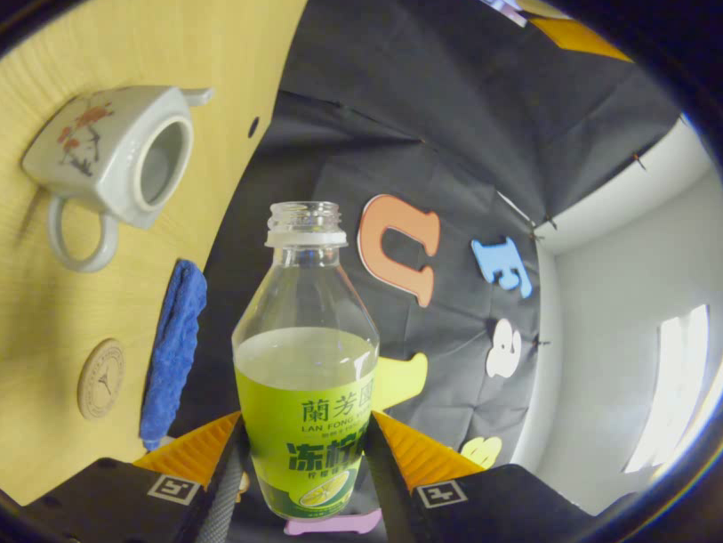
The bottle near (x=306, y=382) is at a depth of 9.1 centimetres.
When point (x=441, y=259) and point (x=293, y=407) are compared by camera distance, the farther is point (x=441, y=259).
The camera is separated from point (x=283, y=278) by 10.8 centimetres.
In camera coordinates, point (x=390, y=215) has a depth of 77.4 centimetres.
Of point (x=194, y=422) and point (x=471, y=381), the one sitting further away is point (x=471, y=381).
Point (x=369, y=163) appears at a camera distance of 75.3 centimetres.
